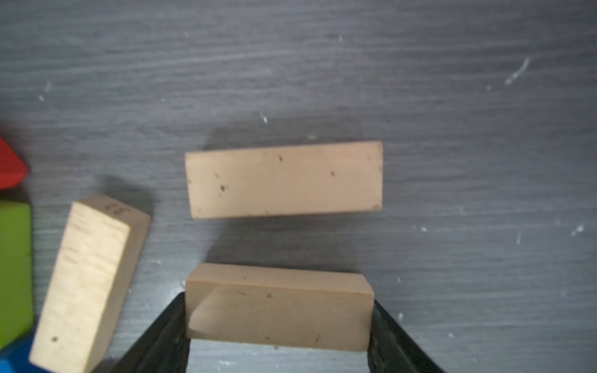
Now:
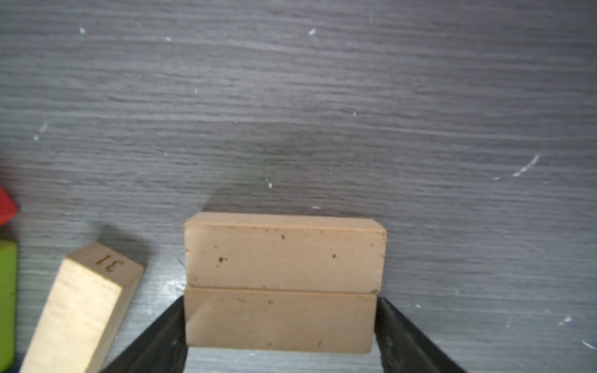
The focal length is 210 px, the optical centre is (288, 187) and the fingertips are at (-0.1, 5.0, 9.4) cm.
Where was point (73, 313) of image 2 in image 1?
[85, 257]
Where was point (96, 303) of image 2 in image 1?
[107, 244]
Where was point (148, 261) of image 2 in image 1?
[153, 209]
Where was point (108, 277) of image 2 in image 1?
[116, 218]
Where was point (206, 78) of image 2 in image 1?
[195, 20]
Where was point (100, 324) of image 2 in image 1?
[112, 266]
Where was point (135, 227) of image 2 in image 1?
[139, 176]
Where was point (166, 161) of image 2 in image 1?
[164, 107]
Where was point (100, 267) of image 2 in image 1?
[109, 210]
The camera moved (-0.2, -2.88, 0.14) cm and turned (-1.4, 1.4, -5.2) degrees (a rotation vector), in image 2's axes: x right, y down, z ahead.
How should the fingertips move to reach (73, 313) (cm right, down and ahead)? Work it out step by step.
In image 1: (85, 257)
Lens distortion: small
Without the rotation = (85, 257) rotated by (1.4, -1.4, 5.2) degrees = (71, 234)
Parallax in y = 234 - 313 = -79 px
Pixels from centre = 234 - 187 = 47 px
Depth = (focal length * move down - pixels from centre * move ahead) / parallax = (210 * (-2.88) - 47 * 0.14) / (-79) = (-604.8 - 6.58) / (-79) = -611.38 / (-79) = 7.7 cm
Right of the camera ≈ -7.9 cm
Down from the camera ≈ 4.4 cm
Offset = (right, down, depth) - fingertips = (-7.9, 4.4, 7.7) - (-0.1, 5.0, 9.4) = (-7.8, -0.6, -1.7) cm
Would the fingertips close on that exact spot? no
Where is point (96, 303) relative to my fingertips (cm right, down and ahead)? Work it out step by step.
In image 1: (107, 244)
Lens distortion: small
Without the rotation = (107, 244) rotated by (1.4, -1.4, 5.2) degrees = (95, 223)
Parallax in y = 223 - 303 = -80 px
Pixels from centre = 223 - 187 = 36 px
Depth = (focal length * move down - pixels from centre * move ahead) / parallax = (210 * (-2.88) - 36 * 0.14) / (-80) = (-604.8 - 5.04) / (-80) = -609.84 / (-80) = 7.6 cm
Right of the camera ≈ -7.0 cm
Down from the camera ≈ 4.0 cm
Offset = (right, down, depth) - fingertips = (-7.0, 4.0, 7.6) - (-0.1, 5.0, 9.4) = (-6.9, -1.0, -1.8) cm
Would the fingertips close on that exact spot? no
